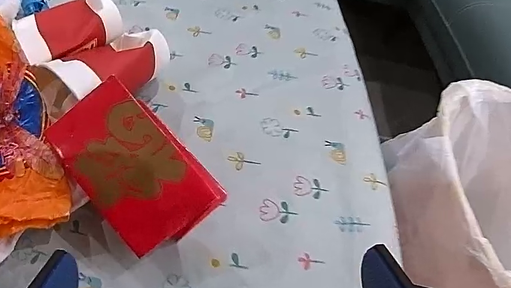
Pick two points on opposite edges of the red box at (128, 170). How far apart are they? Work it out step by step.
Real size ≈ 5.6 cm
Opposite edges: (92, 203), (172, 133)
Apparent size = sqrt((172 - 92)^2 + (203 - 133)^2) = 106 px
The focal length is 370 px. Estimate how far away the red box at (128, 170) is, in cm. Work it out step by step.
Distance = focal length * real size / apparent size = 370 * 5.6 / 106 = 19.5 cm
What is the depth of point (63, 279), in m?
0.103
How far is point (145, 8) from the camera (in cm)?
33.1
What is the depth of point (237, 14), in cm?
33.9
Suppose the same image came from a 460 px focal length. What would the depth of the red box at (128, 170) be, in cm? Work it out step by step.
Distance = focal length * real size / apparent size = 460 * 5.6 / 106 = 24.3 cm
